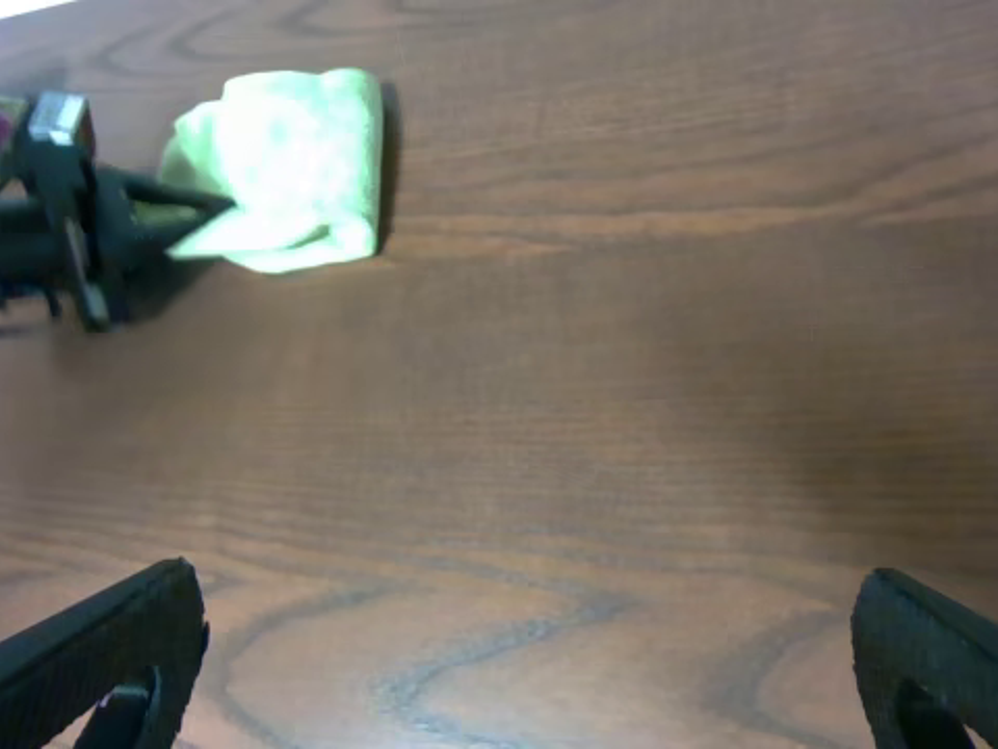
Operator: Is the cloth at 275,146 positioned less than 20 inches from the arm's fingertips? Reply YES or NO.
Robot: YES
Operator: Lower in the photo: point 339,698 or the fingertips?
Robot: point 339,698
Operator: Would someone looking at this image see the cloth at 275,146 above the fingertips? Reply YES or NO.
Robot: YES
